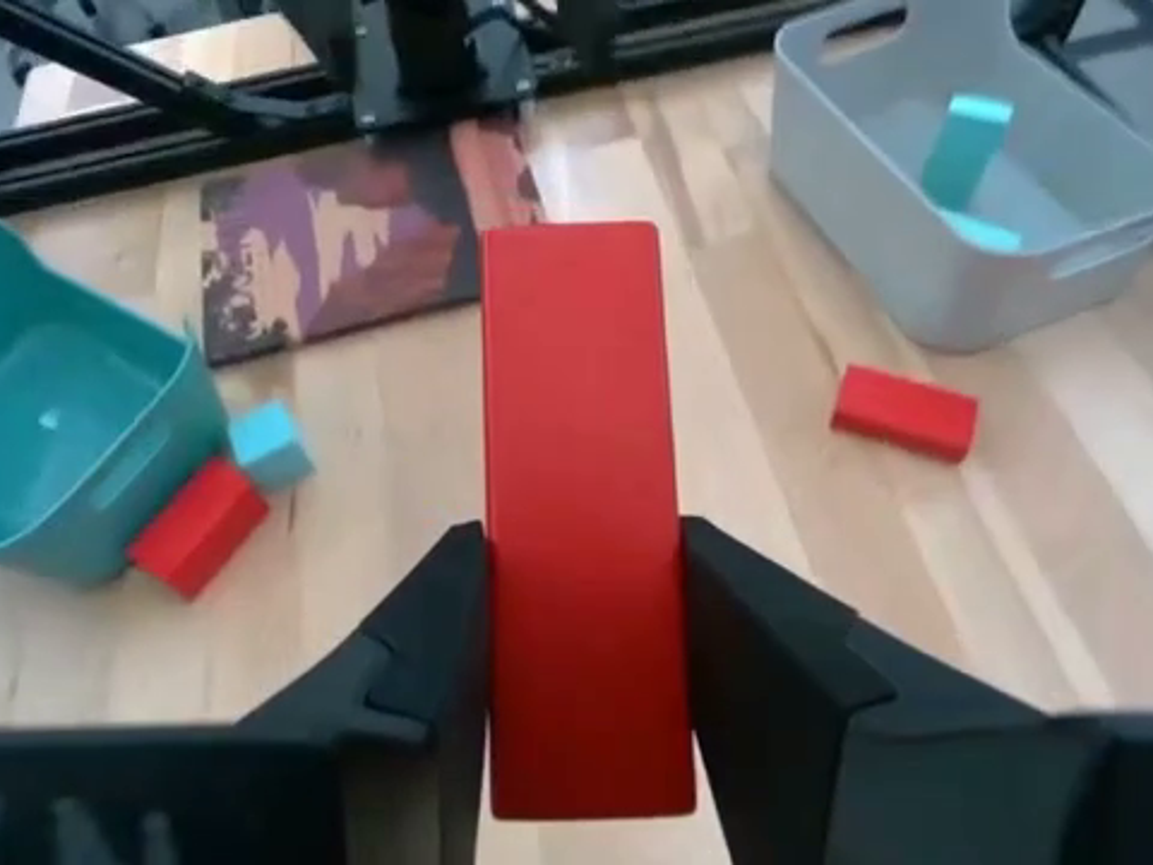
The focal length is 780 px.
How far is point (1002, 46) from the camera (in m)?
0.43
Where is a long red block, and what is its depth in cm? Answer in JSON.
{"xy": [897, 409], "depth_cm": 36.8}
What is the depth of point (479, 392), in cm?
42.1
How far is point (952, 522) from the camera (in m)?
0.35
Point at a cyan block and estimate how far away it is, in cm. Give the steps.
Pixel: (267, 440)
Opposite edges: (250, 411), (288, 486)
Size in pixels = √((288 − 250)² + (486 − 411)²) = 84 px
Physical size ≈ 4.3 cm
Distance = focal length × physical size / size in pixels = 780 × 4.3 / 84 = 39.9 cm
